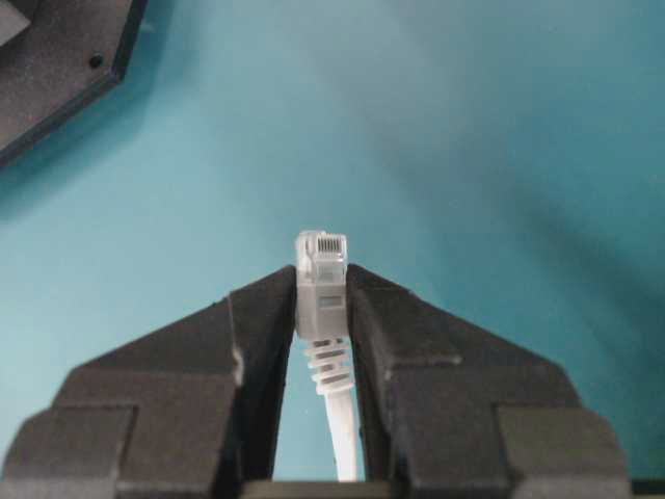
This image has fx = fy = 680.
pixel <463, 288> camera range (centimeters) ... 20.6
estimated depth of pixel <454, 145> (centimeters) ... 21.7
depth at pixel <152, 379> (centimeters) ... 8.0
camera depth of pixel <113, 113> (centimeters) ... 24.4
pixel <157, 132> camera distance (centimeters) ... 23.8
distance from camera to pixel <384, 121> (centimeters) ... 22.3
